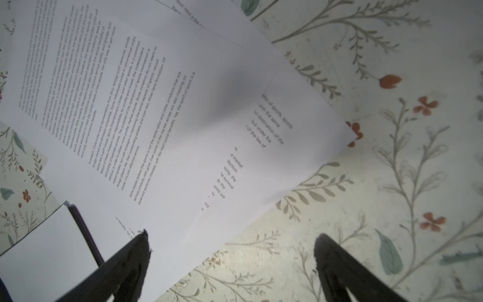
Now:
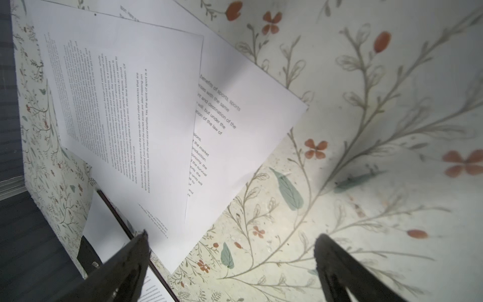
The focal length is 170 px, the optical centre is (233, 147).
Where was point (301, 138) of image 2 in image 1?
[420, 210]
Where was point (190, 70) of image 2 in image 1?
[312, 113]
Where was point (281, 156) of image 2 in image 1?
[391, 220]
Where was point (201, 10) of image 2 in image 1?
[352, 66]
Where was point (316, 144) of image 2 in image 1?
[435, 218]
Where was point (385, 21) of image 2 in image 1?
out of view
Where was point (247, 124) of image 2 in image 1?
[364, 182]
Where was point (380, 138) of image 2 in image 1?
out of view
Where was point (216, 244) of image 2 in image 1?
[266, 301]
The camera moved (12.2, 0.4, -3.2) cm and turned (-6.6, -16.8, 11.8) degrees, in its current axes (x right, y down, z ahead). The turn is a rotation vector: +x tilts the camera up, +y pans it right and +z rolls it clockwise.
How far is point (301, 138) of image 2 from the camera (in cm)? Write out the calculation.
In image 1: (420, 210)
Lens distortion: small
With the camera's turn undone = (420, 210) rotated by (6.6, 16.8, -11.8) degrees = (593, 151)
Shift in x = 593 - 301 = 292 px
Pixels from centre = 593 - 233 = 360 px
Depth = (focal length · move right - pixels from centre · move ahead) / shift = (170 · 12.2 - 360 · (-3.2)) / 292 = (2074 - (-1152)) / 292 = 3226 / 292 = 11.0 cm
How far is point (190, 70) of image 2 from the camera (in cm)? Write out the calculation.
In image 1: (312, 113)
Lens distortion: small, but non-square pixels can throw off triangulation
Estimated depth ≈ 13.6 cm
